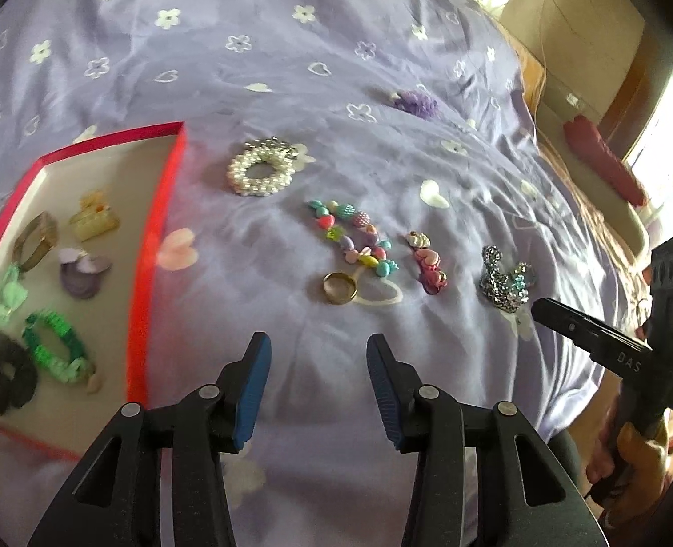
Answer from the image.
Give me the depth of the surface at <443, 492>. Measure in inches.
That's 1.7 in.
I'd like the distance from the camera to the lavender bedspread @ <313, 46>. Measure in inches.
Depth: 14.7 in.
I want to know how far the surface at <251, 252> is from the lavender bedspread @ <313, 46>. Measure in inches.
roughly 17.5 in
